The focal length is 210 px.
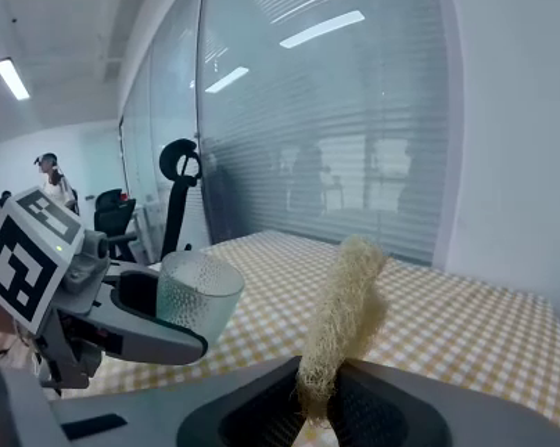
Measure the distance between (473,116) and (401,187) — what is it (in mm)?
203

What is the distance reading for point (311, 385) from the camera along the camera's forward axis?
0.07 metres

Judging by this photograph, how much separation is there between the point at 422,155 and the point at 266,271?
1.309ft

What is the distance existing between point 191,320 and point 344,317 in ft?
0.43

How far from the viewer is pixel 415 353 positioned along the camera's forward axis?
0.17 metres

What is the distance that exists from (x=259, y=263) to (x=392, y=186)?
0.35 meters

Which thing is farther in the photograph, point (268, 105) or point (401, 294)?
point (268, 105)

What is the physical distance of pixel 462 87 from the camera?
26.7 cm

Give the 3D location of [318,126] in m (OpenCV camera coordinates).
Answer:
(0.096, -0.267, 0.550)

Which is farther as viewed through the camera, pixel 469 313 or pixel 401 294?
pixel 401 294

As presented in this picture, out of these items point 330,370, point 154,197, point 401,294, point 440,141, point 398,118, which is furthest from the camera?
point 154,197

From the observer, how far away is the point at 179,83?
3.836 feet

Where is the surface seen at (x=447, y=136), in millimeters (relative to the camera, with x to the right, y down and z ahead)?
(306, -180, 315)

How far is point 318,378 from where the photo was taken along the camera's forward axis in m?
0.07

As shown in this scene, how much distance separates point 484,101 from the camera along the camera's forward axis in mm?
242

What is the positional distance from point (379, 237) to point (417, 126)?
0.873 feet

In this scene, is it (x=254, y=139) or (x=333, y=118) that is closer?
(x=333, y=118)

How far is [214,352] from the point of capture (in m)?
0.22

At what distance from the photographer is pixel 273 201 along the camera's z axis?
0.74 metres

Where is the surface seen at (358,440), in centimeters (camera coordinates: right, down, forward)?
(2.8, 8.8, 5.4)

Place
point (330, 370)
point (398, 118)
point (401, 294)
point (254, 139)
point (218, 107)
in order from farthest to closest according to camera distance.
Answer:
point (218, 107), point (254, 139), point (398, 118), point (401, 294), point (330, 370)

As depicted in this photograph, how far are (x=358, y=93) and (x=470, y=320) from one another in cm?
51.3

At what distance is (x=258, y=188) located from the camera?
79.4 centimetres
